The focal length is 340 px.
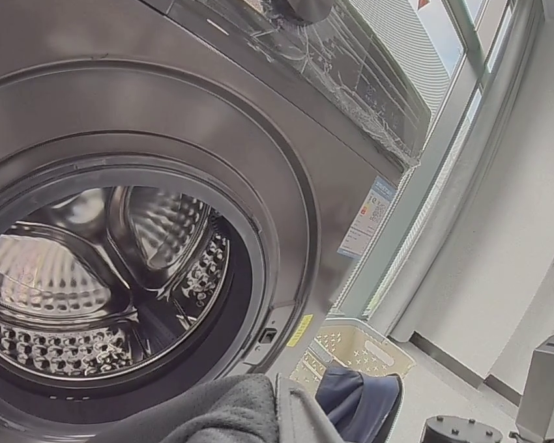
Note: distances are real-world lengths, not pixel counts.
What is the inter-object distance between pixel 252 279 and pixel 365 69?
0.251 m

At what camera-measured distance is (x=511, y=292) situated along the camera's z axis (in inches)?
76.16

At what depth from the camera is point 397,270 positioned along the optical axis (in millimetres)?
2121

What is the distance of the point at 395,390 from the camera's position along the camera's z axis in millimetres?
728

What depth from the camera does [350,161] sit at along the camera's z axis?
1.213ft

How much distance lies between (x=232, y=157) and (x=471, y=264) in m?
2.280

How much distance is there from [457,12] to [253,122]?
202.4 cm

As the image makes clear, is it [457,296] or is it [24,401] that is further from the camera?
[457,296]

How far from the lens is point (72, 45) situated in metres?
0.172

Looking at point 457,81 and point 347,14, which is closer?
point 347,14

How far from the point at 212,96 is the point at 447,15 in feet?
6.602

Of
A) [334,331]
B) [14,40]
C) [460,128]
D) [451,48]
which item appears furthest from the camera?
[460,128]

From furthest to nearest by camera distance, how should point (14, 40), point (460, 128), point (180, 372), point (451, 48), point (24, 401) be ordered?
point (460, 128), point (451, 48), point (180, 372), point (24, 401), point (14, 40)

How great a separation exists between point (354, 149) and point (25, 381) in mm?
447

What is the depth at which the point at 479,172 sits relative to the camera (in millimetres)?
2068

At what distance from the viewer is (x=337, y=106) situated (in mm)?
318

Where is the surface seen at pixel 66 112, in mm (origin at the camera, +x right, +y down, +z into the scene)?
(-138, -71, 192)

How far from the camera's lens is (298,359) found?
49.4cm

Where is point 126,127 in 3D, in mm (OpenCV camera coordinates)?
(-107, -67, 222)

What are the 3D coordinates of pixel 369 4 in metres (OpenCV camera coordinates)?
(0.372, -0.854, 1.165)

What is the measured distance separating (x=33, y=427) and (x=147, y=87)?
0.345m

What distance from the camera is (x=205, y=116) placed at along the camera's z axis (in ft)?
0.831

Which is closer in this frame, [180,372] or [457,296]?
[180,372]
